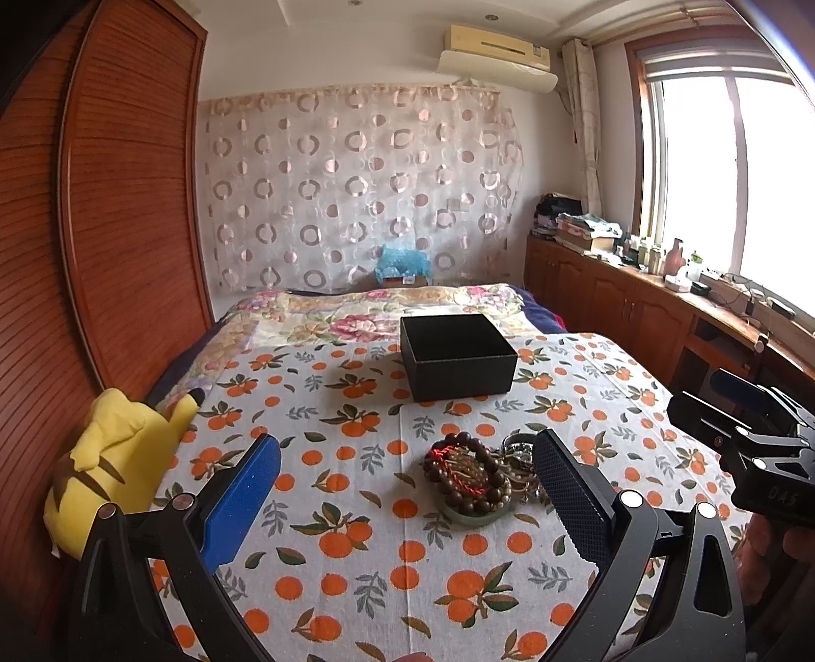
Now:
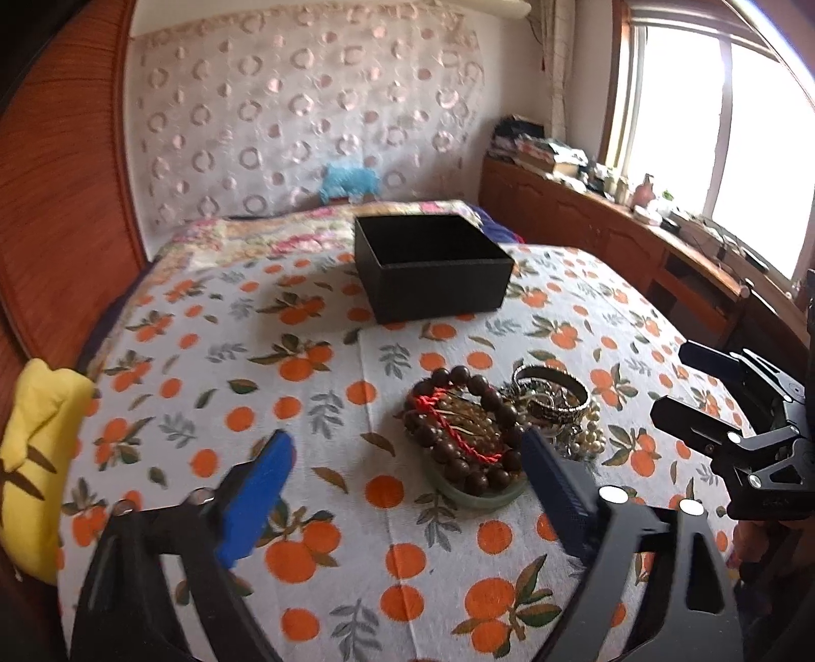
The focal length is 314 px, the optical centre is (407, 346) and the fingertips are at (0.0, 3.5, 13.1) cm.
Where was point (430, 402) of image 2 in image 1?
[440, 454]
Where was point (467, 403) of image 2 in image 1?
[467, 457]
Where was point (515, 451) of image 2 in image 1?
[495, 489]
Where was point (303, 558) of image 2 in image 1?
[345, 543]
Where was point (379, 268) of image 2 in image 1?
[415, 363]
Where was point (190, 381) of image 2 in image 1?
[274, 429]
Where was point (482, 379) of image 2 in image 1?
[477, 441]
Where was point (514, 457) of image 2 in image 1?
[494, 493]
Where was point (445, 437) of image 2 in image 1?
[448, 477]
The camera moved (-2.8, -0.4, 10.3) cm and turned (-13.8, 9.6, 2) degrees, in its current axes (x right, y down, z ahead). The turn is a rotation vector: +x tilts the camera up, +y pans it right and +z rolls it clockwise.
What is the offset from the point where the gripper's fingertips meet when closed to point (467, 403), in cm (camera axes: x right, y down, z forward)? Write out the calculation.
In image 1: (467, 457)
Lens distortion: small
Corrected for the turn = (467, 457) rotated by (13.8, -9.6, -2) degrees = (414, 375)
Parallax in x = 414 - 467 = -53 px
Pixels from centre = 414 - 407 = 7 px
Depth = (focal length × move right - pixels from centre × move ahead) / parallax = (314 × (-2.8) - 7 × 10.3) / (-53) = (-879.2 - 72.1) / (-53) = -951.3 / (-53) = 17.9 cm
Right of the camera = (x - centre x) × depth / focal length = (467 - 407) × 17.9 / 314 = 3.4 cm
Down from the camera = (y - centre y) × depth / focal length = (403 - 346) × 17.9 / 314 = 3.2 cm
Offset = (right, down, depth) - fingertips = (3.4, 3.2, 17.9) - (0.0, 3.5, 13.1) = (3.4, -0.3, 4.8) cm
Between the fingers? no
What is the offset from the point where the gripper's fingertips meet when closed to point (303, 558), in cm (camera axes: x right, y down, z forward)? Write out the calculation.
In image 1: (345, 543)
Lens distortion: large, but it mostly cancels out here
Corrected for the turn = (345, 543) rotated by (13.8, -9.6, -2) degrees = (303, 458)
Parallax in y = 458 - 558 = -100 px
Pixels from centre = 458 - 346 = 112 px
Depth = (focal length × move down - pixels from centre × move ahead) / parallax = (314 × (-0.4) - 112 × 10.3) / (-100) = (-125.6 - 1153.6) / (-100) = -1279.2 / (-100) = 12.8 cm
Right of the camera ≈ -5.3 cm
Down from the camera ≈ 10.9 cm
Offset = (right, down, depth) - fingertips = (-5.3, 10.9, 12.8) - (0.0, 3.5, 13.1) = (-5.3, 7.4, -0.3) cm
Between the fingers? no
